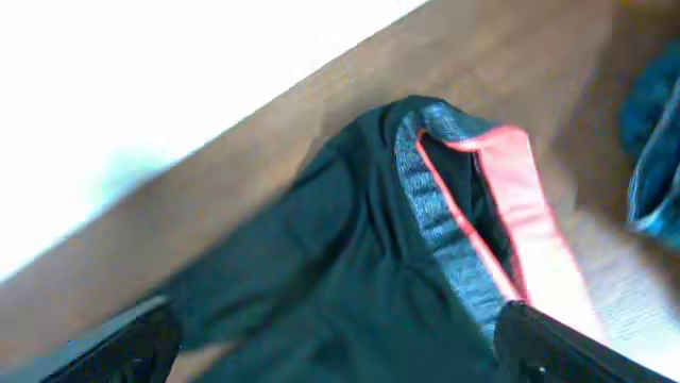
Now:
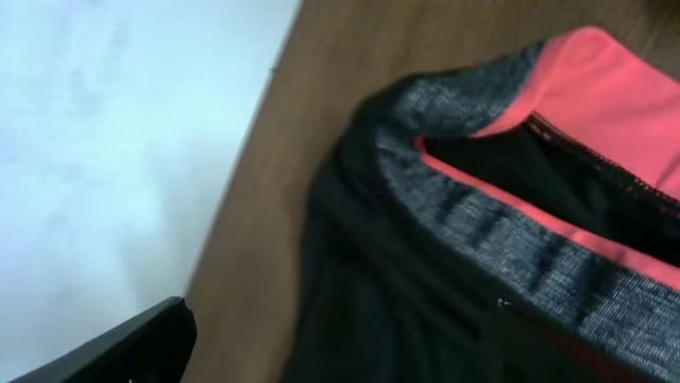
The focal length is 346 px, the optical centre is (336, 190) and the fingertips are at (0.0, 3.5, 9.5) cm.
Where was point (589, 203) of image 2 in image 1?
[474, 207]
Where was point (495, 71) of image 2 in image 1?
[475, 122]
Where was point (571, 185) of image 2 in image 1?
[472, 195]
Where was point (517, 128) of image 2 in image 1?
[467, 152]
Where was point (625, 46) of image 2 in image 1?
[531, 150]
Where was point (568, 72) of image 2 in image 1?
[504, 145]
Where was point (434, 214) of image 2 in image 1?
[405, 170]
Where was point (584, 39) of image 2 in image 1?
[519, 136]
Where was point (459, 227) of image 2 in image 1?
[413, 183]
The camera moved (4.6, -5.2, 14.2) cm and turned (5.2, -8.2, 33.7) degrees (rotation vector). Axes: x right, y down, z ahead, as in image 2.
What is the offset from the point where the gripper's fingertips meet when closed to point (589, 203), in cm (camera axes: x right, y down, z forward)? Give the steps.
In image 1: (474, 207)
Lens distortion: small
With the camera's turn undone = (474, 207) rotated by (-5.2, 8.2, -33.7) degrees = (526, 139)
Disparity in y = 139 - 203 = -64 px
Pixels from centre = 139 - 190 = -51 px
Depth = (focal length * move down - pixels from centre * move ahead) / disparity = (346 * (-5.2) - (-51) * 14.2) / (-64) = (-1799.2 - (-724.2)) / (-64) = -1075 / (-64) = 16.8 cm
Right of the camera ≈ 12.4 cm
Down from the camera ≈ 0.7 cm
From the fingertips = (right, down, depth) - fingertips = (12.4, 0.7, 16.8) - (0.0, 3.5, 9.5) = (12.4, -2.8, 7.3) cm
Between the fingers? no
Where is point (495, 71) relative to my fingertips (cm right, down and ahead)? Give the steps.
In image 1: (475, 122)
Lens distortion: small
With the camera's turn undone = (475, 122) rotated by (-5.2, 8.2, -33.7) degrees = (473, 67)
Disparity in x = 473 - 495 = -22 px
Pixels from centre = 473 - 336 = 137 px
Depth = (focal length * move right - pixels from centre * move ahead) / disparity = (346 * 4.6 - 137 * 14.2) / (-22) = (1591.6 - 1945.4) / (-22) = -353.8 / (-22) = 16.1 cm
Right of the camera = (x - centre x) * depth / focal length = (495 - 336) * 16.1 / 346 = 7.4 cm
Down from the camera = (y - centre y) * depth / focal length = (71 - 190) * 16.1 / 346 = -5.5 cm
From the fingertips = (right, down, depth) - fingertips = (7.4, -5.5, 16.1) - (0.0, 3.5, 9.5) = (7.4, -9.0, 6.6) cm
Between the fingers? no
